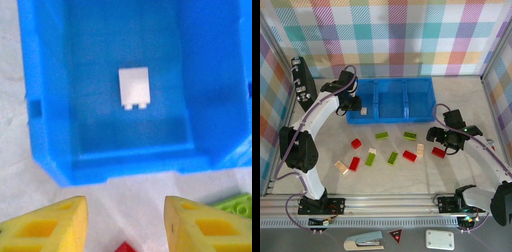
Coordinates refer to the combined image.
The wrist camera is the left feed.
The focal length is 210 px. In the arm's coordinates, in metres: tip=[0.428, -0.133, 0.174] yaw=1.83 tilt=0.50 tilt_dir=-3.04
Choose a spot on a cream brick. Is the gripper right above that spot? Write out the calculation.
Cream brick: pixel (134, 88)
Spot straight below the gripper: (115, 170)
Offset right in the picture ≈ 0.022 m
Offset up in the picture ≈ 0.081 m
Picture right, in the arm's axes = (cos(yaw), sin(yaw)) = (cos(1.83), sin(1.83)) = (-0.256, 0.967)
Picture up, in the arm's axes = (-sin(yaw), cos(yaw)) = (-0.967, -0.256)
Move = offset right * picture right + offset up * picture up = 0.022 * (-0.256, 0.967) + 0.081 * (-0.967, -0.256) = (-0.084, 0.001) m
Goal = tip + move = (0.428, -0.133) + (-0.084, 0.001) = (0.344, -0.132) m
Distance to move = sqrt((-0.084)^2 + 0.001^2) = 0.084 m
Lined up (within 0.02 m)? 0.084 >= 0.02, so no
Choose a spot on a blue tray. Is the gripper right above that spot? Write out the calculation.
Blue tray: pixel (46, 148)
Spot straight below the gripper: (115, 170)
Offset right in the picture ≈ -0.046 m
Offset up in the picture ≈ 0.023 m
Picture right, in the arm's axes = (cos(yaw), sin(yaw)) = (cos(1.83), sin(1.83)) = (-0.256, 0.967)
Picture up, in the arm's axes = (-sin(yaw), cos(yaw)) = (-0.967, -0.256)
Move = offset right * picture right + offset up * picture up = -0.046 * (-0.256, 0.967) + 0.023 * (-0.967, -0.256) = (-0.010, -0.050) m
Goal = tip + move = (0.428, -0.133) + (-0.010, -0.050) = (0.418, -0.183) m
Distance to move = sqrt((-0.010)^2 + (-0.050)^2) = 0.051 m
Lined up (within 0.02 m)? 0.051 >= 0.02, so no
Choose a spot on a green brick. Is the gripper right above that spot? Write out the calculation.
Green brick: pixel (237, 205)
Spot straight below the gripper: (115, 170)
Offset right in the picture ≈ 0.144 m
Offset up in the picture ≈ -0.052 m
Picture right, in the arm's axes = (cos(yaw), sin(yaw)) = (cos(1.83), sin(1.83)) = (-0.256, 0.967)
Picture up, in the arm's axes = (-sin(yaw), cos(yaw)) = (-0.967, -0.256)
Move = offset right * picture right + offset up * picture up = 0.144 * (-0.256, 0.967) + (-0.052) * (-0.967, -0.256) = (0.013, 0.153) m
Goal = tip + move = (0.428, -0.133) + (0.013, 0.153) = (0.441, 0.020) m
Distance to move = sqrt(0.013^2 + 0.153^2) = 0.154 m
Lined up (within 0.02 m)? 0.154 >= 0.02, so no
